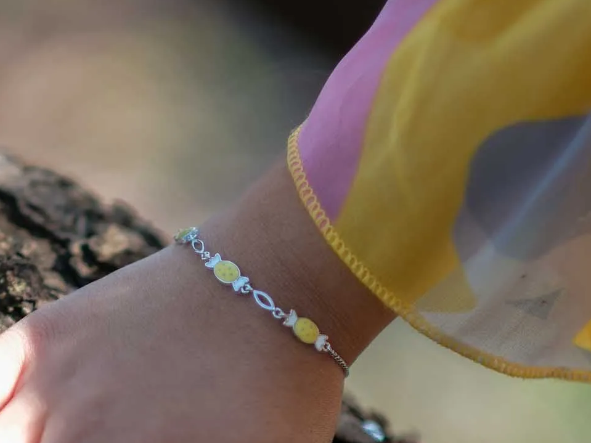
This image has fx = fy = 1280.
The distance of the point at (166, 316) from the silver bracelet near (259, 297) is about 2.1 centimetres.
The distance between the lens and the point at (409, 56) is 26.3 centimetres.
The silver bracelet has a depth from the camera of 28.3 centimetres.
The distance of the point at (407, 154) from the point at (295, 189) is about 3.0 centimetres.
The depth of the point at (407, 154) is 26.2 centimetres.
